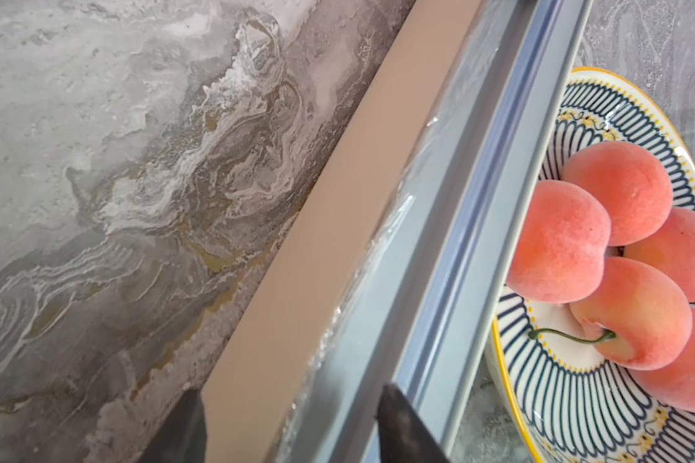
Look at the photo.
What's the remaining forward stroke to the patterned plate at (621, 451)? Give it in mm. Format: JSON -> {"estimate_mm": 68}
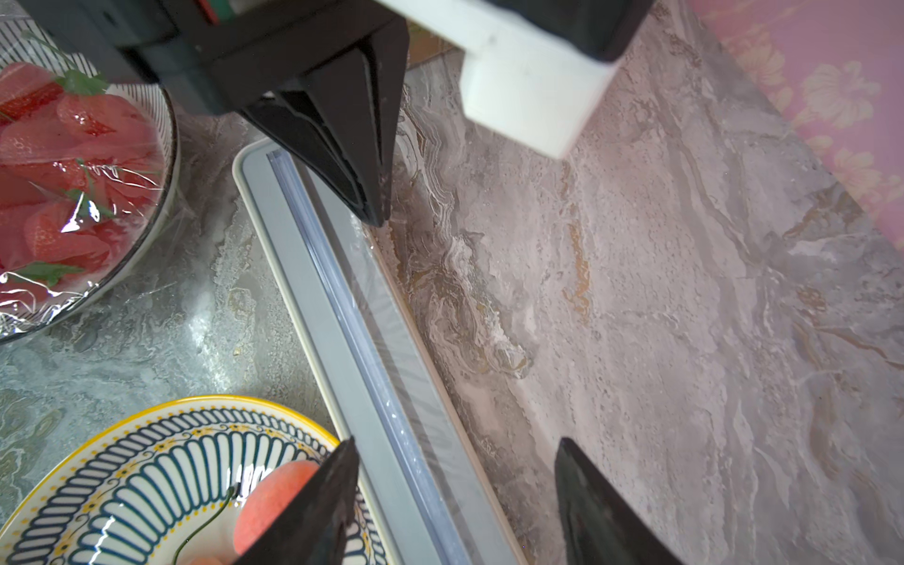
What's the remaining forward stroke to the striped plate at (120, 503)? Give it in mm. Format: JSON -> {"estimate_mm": 43}
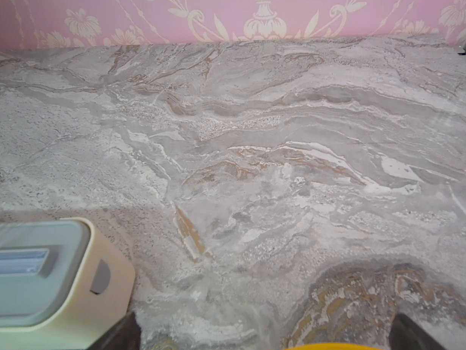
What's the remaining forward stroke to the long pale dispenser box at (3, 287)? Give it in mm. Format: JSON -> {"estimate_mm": 23}
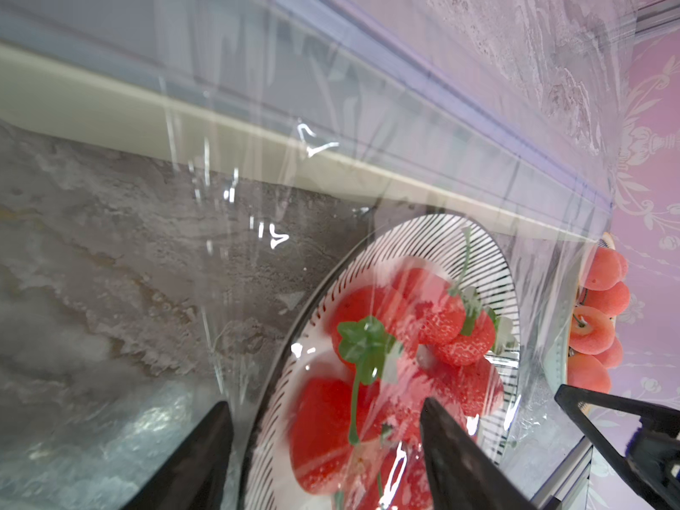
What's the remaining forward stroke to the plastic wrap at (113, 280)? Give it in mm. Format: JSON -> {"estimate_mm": 20}
